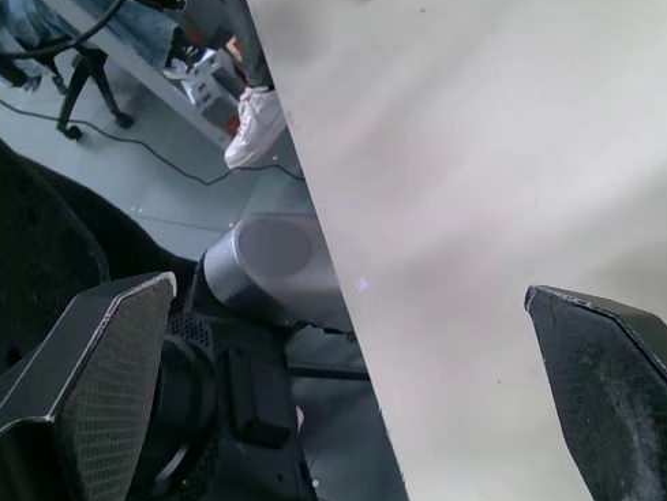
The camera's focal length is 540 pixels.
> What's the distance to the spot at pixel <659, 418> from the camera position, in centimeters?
About 6.7 centimeters
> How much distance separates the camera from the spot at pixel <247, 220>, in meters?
About 0.407 meters
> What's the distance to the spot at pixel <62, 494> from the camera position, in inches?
About 2.4 inches
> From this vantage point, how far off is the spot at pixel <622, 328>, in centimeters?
About 7.7 centimeters
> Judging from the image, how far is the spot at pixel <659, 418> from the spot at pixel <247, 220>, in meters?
About 0.359 meters
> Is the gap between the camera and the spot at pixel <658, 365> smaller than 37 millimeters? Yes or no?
No
